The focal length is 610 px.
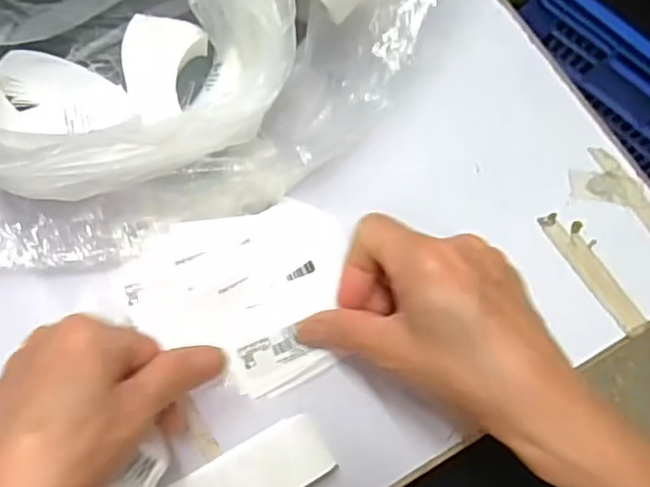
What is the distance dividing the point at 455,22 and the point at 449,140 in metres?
0.07

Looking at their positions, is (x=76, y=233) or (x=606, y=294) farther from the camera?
(x=606, y=294)

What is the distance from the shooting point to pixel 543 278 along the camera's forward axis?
1.212 feet

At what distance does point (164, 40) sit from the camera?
30.7cm

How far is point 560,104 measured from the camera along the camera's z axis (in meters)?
0.39

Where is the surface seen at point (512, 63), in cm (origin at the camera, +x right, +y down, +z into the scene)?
(9.9, -9.9, 38.7)

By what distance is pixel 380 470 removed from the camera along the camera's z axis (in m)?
0.32

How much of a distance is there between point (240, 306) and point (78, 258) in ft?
0.30

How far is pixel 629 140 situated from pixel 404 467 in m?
0.92

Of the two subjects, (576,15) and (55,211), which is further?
(576,15)

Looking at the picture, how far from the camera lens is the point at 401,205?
365 mm

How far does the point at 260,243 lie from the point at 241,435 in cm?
10.2

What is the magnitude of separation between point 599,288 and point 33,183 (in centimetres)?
29.7

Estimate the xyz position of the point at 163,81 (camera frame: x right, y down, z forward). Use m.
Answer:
(-0.085, -0.083, 0.312)

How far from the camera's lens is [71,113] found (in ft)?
0.97

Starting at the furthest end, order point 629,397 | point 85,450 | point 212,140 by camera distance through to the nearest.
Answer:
point 629,397, point 212,140, point 85,450

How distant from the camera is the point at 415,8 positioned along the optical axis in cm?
35.0

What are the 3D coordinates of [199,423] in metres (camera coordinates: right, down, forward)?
(-0.068, 0.096, 0.310)

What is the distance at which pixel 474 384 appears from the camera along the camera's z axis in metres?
0.26

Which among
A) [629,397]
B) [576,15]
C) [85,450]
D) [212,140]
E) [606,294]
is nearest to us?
[85,450]

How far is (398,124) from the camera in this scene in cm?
36.4

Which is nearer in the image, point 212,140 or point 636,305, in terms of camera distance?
point 212,140

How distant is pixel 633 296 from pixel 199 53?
0.27m
